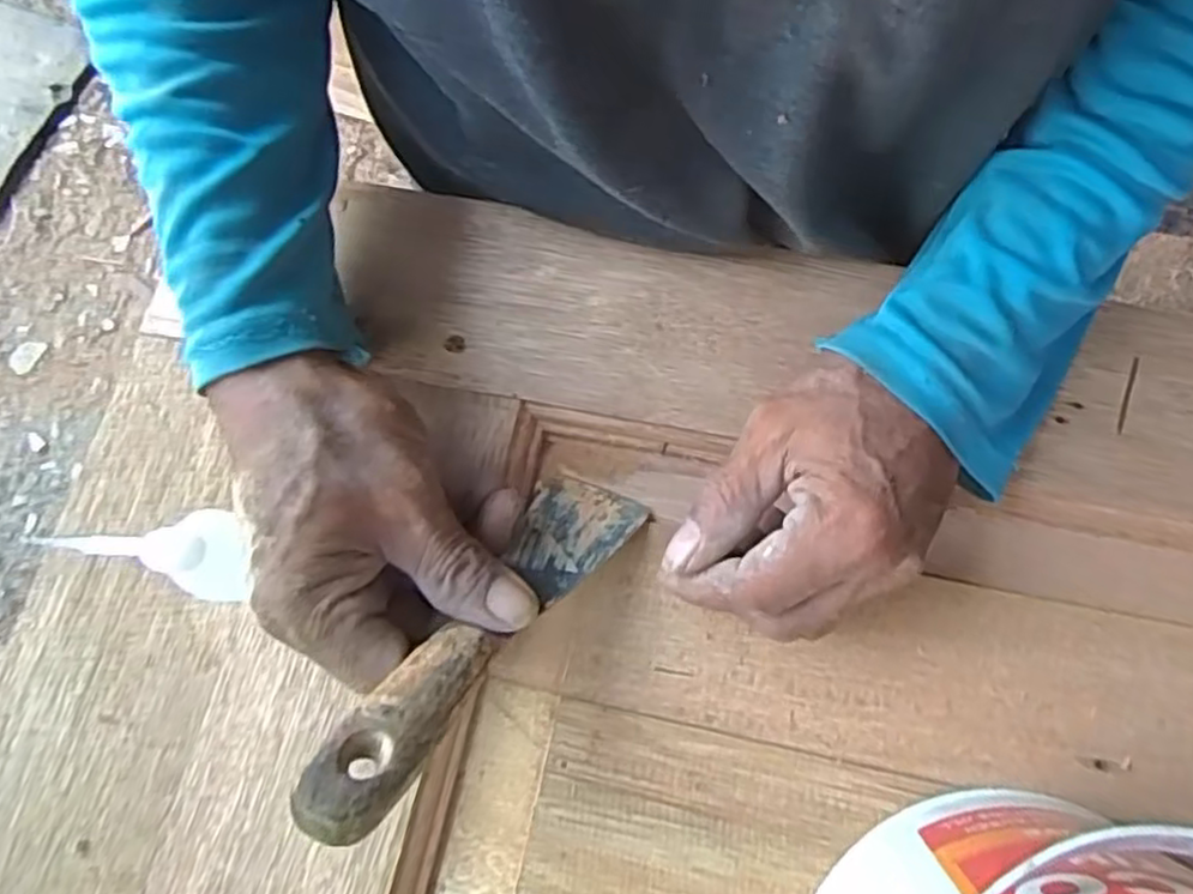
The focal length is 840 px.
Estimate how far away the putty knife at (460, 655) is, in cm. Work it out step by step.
Edges: (605, 489), (301, 832)
True span across the view: about 16.6 cm
Span in the image = sqrt((605 - 301)^2 + (832 - 489)^2) = 458 px
Depth = focal length * true span / span in the image = 840 * 16.6 / 458 = 30.4 cm
